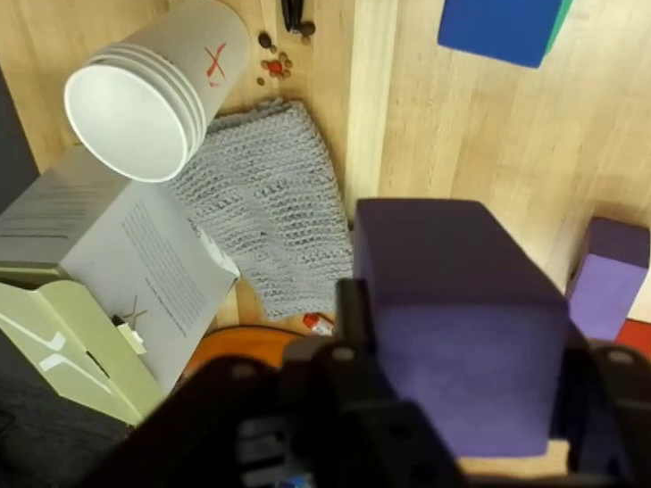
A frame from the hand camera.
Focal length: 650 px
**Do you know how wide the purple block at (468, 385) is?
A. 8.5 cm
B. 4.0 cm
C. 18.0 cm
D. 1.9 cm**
B

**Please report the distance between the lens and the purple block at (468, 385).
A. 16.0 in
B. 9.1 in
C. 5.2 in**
C

